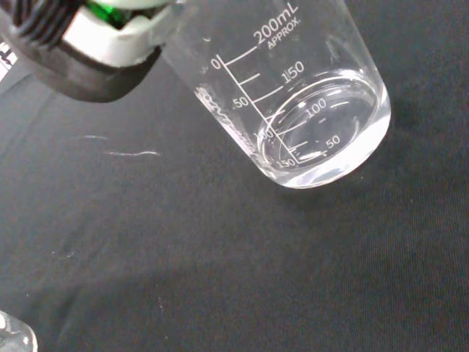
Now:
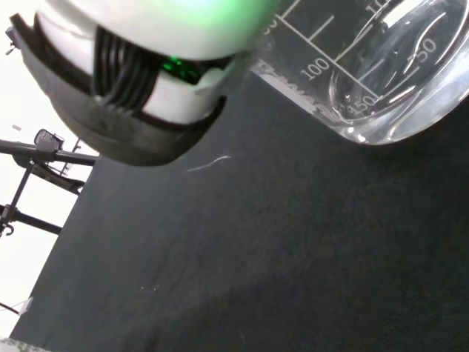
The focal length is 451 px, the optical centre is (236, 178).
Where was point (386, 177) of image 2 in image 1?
[289, 212]
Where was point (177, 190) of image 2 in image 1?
[96, 168]
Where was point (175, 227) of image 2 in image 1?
[93, 203]
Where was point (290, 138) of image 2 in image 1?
[217, 156]
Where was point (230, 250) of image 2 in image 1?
[153, 237]
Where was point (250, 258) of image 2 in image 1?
[172, 248]
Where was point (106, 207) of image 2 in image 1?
[0, 159]
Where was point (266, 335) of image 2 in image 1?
[183, 308]
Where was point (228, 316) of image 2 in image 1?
[149, 290]
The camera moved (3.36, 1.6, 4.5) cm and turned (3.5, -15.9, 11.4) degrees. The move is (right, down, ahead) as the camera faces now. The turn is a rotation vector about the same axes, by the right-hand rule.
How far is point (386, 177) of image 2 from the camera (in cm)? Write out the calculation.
In image 1: (289, 212)
Lens distortion: small
With the camera's turn undone = (289, 212) rotated by (-3.5, 15.9, -11.4) degrees = (433, 218)
Shift in x = 433 - 386 = 47 px
Pixels from centre = 433 - 236 = 197 px
Depth = (focal length × move right - pixels from centre × move ahead) / shift = (451 × 3.36 - 197 × 4.5) / 47 = (1515.36 - 886.5) / 47 = 628.86 / 47 = 13.4 cm
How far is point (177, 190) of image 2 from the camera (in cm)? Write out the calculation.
In image 1: (96, 168)
Lens distortion: small
With the camera's turn undone = (96, 168) rotated by (-3.5, 15.9, -11.4) degrees = (228, 210)
Shift in x = 228 - 177 = 51 px
Pixels from centre = 228 - 236 = -8 px
Depth = (focal length × move right - pixels from centre × move ahead) / shift = (451 × 3.36 - (-8) × 4.5) / 51 = (1515.36 - (-36)) / 51 = 1551.36 / 51 = 30.4 cm
